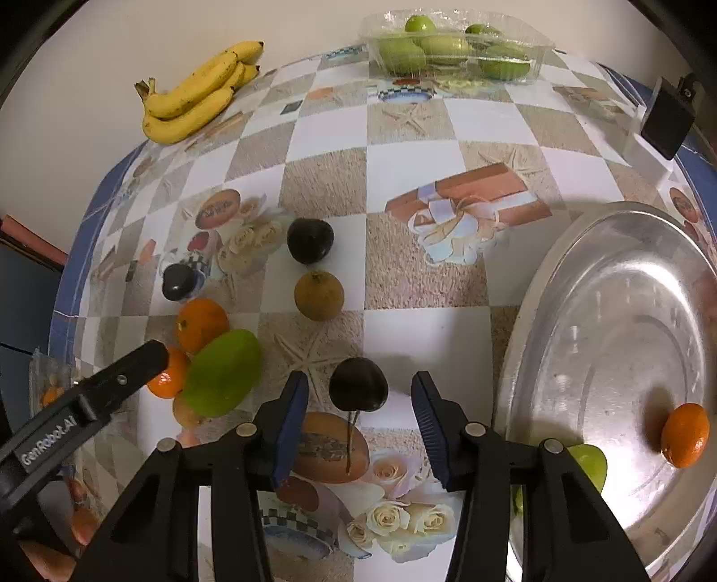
The camera is separated from the green fruit located at (225, 370) by 13 cm.
A string stretched from the green fruit located at (225, 370) to the brown fruit located at (317, 292) would measure 6 cm.
